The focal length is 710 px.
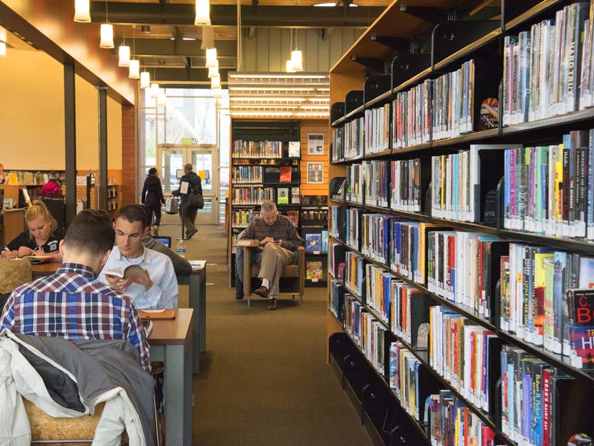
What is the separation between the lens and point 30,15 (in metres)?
8.75

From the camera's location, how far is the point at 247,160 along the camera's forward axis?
11.1m

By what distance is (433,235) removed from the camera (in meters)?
3.26

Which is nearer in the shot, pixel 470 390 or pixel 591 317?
pixel 591 317

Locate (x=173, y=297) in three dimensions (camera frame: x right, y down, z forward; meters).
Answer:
(-0.76, 0.46, 4.41)

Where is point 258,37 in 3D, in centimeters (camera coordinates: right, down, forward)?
(-72, -344, 1331)

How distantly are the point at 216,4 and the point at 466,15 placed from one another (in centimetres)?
753

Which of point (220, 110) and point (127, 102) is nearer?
point (127, 102)

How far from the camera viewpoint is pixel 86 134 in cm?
1846

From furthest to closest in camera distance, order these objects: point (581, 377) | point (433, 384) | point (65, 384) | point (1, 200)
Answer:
point (1, 200) → point (433, 384) → point (65, 384) → point (581, 377)

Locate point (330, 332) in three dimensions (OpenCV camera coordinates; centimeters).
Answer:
(29, 96, 624)

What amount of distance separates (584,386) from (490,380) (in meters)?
0.51

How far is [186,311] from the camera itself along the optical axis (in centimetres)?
377

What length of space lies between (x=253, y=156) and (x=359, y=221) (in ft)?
20.0

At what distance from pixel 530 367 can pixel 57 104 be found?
17.3m

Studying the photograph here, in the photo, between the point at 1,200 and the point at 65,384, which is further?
the point at 1,200

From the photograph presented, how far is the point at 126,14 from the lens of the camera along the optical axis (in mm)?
10766

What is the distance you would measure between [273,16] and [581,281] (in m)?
9.34

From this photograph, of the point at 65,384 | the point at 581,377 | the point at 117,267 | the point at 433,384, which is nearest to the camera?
the point at 581,377

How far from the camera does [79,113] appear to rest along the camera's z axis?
60.3 feet

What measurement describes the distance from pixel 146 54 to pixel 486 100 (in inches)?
569

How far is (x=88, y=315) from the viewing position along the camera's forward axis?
2579mm

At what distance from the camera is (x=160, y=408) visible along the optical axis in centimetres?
330
